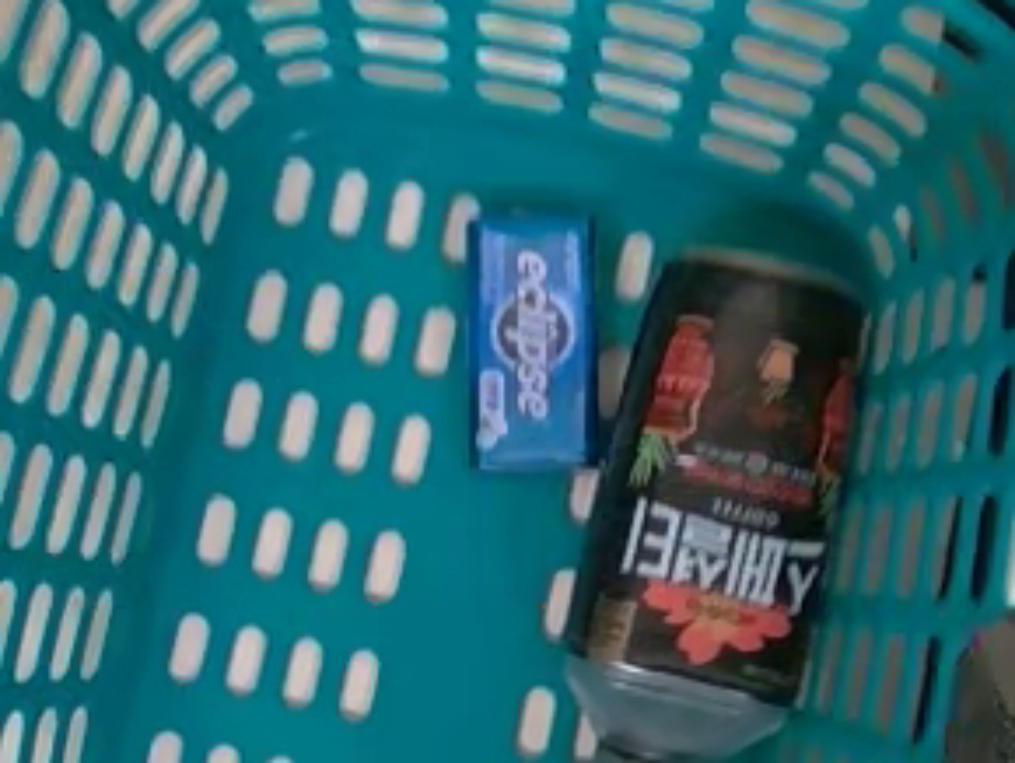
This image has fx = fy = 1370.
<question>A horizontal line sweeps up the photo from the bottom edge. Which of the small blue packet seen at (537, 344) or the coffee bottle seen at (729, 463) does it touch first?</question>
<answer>the coffee bottle</answer>
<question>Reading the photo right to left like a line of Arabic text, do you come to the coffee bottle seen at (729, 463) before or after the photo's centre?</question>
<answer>before</answer>
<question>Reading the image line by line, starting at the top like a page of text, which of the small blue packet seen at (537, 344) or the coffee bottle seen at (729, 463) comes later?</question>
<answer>the coffee bottle</answer>
